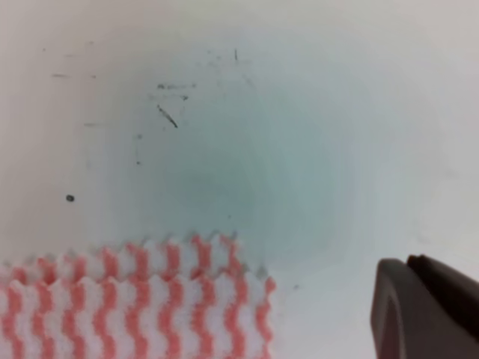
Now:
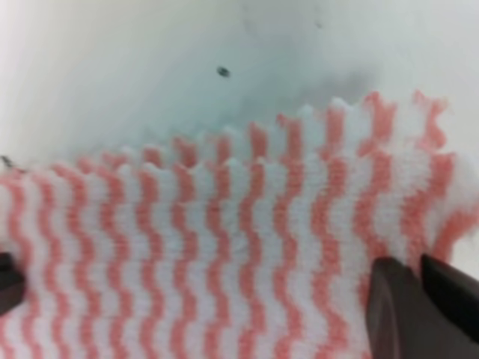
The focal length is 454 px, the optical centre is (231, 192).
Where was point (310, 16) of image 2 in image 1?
[131, 158]
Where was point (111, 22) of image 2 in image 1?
out of view
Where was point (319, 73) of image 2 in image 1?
[142, 199]
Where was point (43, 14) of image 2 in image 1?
out of view
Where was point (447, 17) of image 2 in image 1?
[225, 158]
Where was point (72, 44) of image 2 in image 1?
out of view
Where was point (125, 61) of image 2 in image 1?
out of view
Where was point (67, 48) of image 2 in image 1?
out of view
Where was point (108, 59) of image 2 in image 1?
out of view
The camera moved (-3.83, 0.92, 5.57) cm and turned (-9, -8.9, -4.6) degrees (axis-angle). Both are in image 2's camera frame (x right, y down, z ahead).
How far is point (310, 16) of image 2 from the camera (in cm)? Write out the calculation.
Same point in image 1: (131, 158)
Lens distortion: small
Corrected for the turn = (131, 158) rotated by (9, 8.9, 4.6) degrees = (207, 81)
Parallax in x = 207 - 310 = -103 px
Pixels from centre = 207 - 231 = -24 px
Depth = (focal length * move right - pixels from centre * move ahead) / parallax = (454 * (-3.83) - (-24) * 5.57) / (-103) = (-1738.82 - (-133.68)) / (-103) = -1605.14 / (-103) = 15.6 cm
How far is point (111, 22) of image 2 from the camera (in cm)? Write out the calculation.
Same point in image 1: out of view, so can't triangulate
Depth by eye ≈ 17.7 cm
